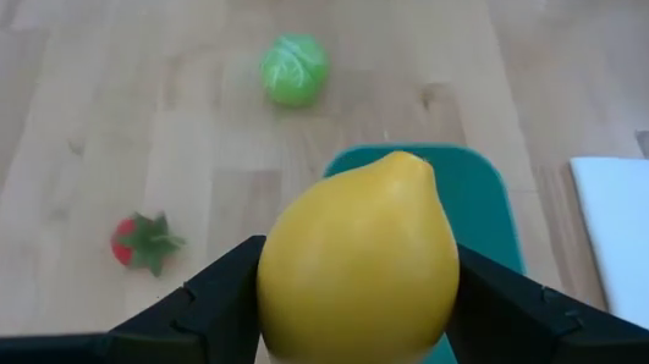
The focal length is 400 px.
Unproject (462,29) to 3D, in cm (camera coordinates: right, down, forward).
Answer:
(12.0, -13.2, 34.7)

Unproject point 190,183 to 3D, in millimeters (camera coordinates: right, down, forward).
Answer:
(-93, 1, 273)

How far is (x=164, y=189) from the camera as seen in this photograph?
0.270 m

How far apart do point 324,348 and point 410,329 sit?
0.015 metres

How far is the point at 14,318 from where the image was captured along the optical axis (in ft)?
0.755

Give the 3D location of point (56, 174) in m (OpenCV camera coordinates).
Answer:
(-0.185, -0.005, 0.269)

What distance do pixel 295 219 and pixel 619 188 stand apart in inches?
11.91

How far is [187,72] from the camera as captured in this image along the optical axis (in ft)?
1.016

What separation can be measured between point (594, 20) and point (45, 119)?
0.467 metres

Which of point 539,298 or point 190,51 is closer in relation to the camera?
point 539,298

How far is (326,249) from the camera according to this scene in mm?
65

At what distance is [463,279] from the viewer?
0.285ft

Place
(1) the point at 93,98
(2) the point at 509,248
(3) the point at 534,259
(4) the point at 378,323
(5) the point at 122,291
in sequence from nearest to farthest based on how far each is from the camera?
(4) the point at 378,323 → (2) the point at 509,248 → (5) the point at 122,291 → (3) the point at 534,259 → (1) the point at 93,98

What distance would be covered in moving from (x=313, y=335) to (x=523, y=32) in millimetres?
369

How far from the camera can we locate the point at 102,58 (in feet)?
1.018

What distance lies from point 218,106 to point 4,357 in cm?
27.9

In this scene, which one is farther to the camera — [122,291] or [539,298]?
[122,291]

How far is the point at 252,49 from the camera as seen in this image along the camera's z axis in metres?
0.324

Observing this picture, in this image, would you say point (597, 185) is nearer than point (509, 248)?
No

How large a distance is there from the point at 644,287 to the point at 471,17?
24.8 cm

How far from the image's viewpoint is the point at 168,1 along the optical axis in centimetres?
33.8

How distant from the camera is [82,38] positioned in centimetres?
31.7

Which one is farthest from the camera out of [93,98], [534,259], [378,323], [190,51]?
[190,51]
